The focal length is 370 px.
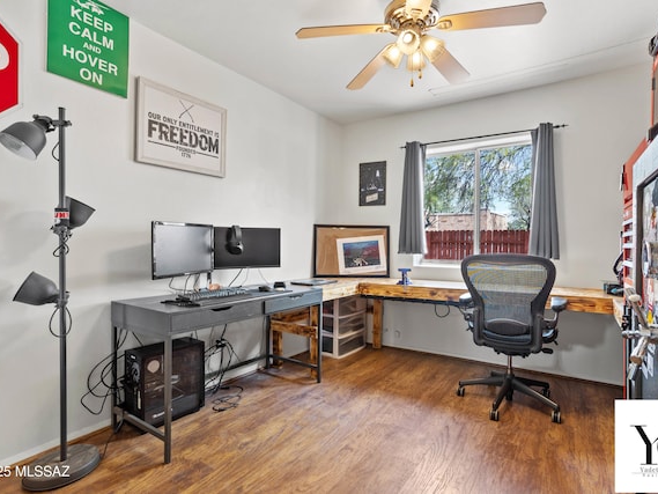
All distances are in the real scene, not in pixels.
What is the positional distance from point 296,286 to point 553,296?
2086 millimetres

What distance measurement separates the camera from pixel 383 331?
420 centimetres

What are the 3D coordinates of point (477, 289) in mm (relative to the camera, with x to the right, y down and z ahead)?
(1051, 303, 2581)

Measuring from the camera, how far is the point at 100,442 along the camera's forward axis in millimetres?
2194

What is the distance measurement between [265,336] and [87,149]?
6.80 feet

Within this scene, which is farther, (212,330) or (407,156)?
(407,156)

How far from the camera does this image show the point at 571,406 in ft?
8.63

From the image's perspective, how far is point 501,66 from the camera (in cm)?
299

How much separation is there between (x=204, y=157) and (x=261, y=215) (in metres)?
0.78

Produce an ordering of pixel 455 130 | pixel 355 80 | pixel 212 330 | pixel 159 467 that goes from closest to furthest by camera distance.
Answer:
1. pixel 159 467
2. pixel 355 80
3. pixel 212 330
4. pixel 455 130

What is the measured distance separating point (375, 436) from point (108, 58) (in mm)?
2856

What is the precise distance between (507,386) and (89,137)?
127 inches

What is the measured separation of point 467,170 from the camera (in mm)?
3882

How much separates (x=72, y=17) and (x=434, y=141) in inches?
125

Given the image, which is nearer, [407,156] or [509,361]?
[509,361]

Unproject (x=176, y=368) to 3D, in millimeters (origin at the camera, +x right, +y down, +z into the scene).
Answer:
(-1001, 798, 2448)

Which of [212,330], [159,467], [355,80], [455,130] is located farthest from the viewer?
[455,130]

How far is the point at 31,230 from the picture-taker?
2.04m

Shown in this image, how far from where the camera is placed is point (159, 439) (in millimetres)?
2163

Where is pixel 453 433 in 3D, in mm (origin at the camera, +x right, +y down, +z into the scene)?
(772, 1149, 2251)

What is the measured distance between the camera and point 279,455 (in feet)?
6.68

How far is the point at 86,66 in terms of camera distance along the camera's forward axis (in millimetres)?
2236
